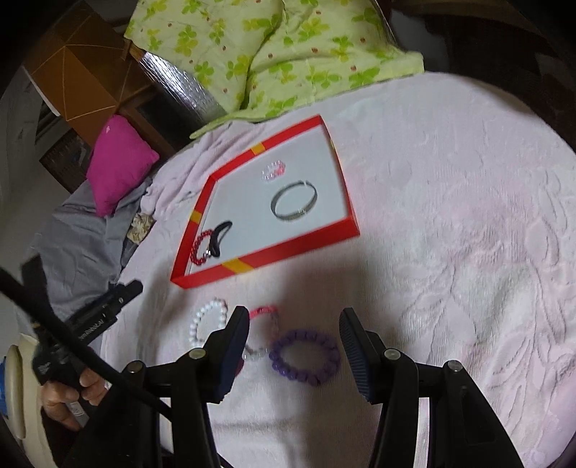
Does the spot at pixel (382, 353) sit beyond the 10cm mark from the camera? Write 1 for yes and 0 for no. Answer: 0
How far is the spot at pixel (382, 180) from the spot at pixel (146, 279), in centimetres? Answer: The distance is about 49.1cm.
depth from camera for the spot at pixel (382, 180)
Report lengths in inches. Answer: Around 9.1in.
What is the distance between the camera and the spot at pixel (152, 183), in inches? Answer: I'd say 26.2in.
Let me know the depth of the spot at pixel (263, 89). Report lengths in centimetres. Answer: Approximately 62.1cm.
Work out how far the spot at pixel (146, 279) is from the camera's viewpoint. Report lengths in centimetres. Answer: Close to 41.8cm.
